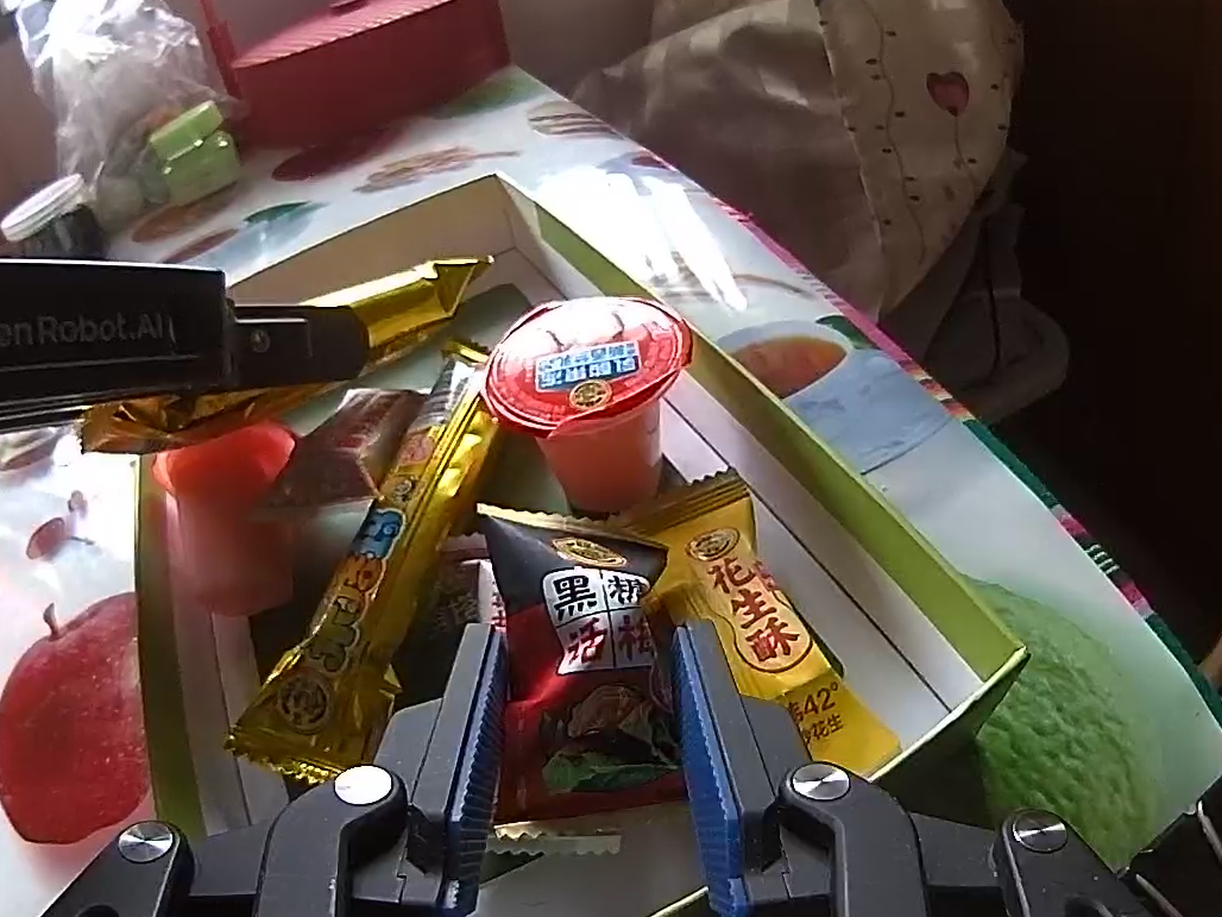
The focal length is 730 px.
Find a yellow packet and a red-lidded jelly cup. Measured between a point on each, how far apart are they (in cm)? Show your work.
Yellow packet: at (317, 715), depth: about 13.8 cm
Red-lidded jelly cup: at (581, 377), depth: about 15.6 cm
Offset across the image: about 8.9 cm
Depth offset = 15.6 - 13.8 = 1.8 cm
Distance = sqrt(offset across the image^2 + depth offset^2) = sqrt(8.9^2 + 1.8^2) = 9.1 cm
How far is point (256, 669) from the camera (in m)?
0.166
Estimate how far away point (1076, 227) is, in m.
0.693
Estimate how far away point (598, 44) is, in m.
0.701
